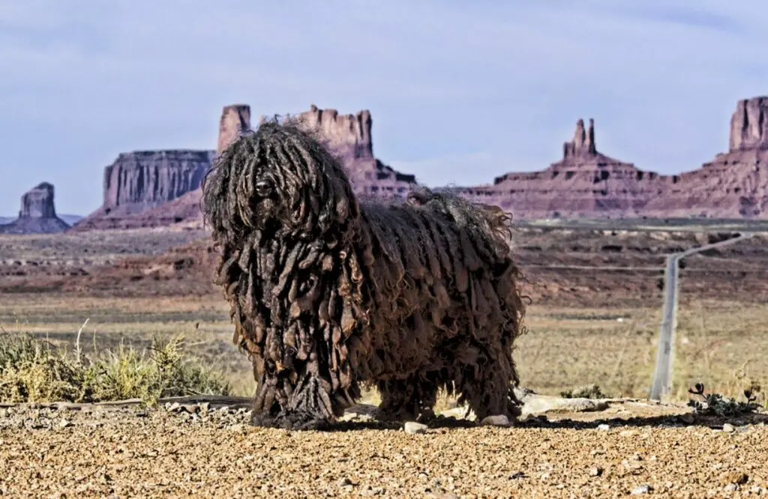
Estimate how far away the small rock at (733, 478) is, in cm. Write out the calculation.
Opposite edges: (721, 476), (748, 479)
Actual size ~ 18.3 cm
Size in the image = sqrt((748 - 721)**2 + (479 - 476)**2) = 27 px
Focal length ~ 1280 px
Distance from the camera = focal length * actual size / size in the image = 1280 * 18.3 / 27 = 867.6 cm
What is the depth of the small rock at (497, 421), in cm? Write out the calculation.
Opposite edges: (480, 422), (511, 423)
Actual size ~ 29.0 cm
Size in the image = sqrt((511 - 480)**2 + (423 - 422)**2) = 31 px
Distance from the camera = focal length * actual size / size in the image = 1280 * 29.0 / 31 = 1197.4 cm
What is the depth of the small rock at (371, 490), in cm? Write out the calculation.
Opposite edges: (360, 490), (384, 490)
Actual size ~ 15.5 cm
Size in the image = 384 - 360 = 24 px
Distance from the camera = focal length * actual size / size in the image = 1280 * 15.5 / 24 = 826.7 cm
